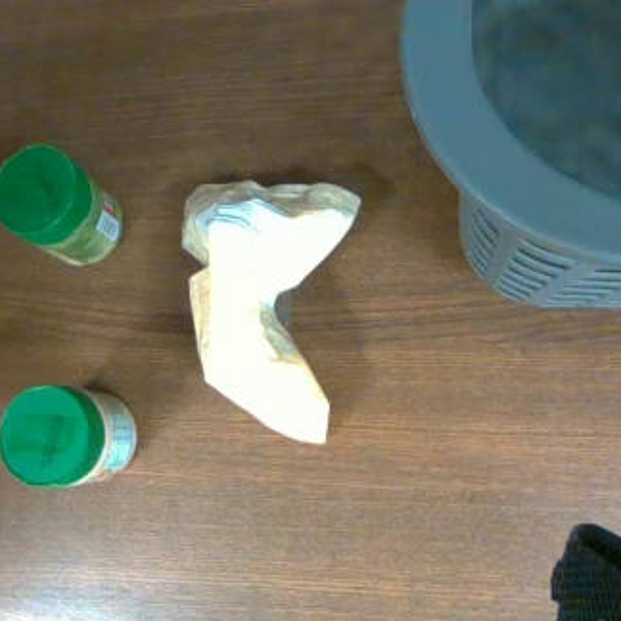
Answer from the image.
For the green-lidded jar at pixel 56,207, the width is six centimetres.
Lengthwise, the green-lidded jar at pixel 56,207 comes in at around ten centimetres.
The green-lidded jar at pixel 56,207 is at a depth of forty-three centimetres.
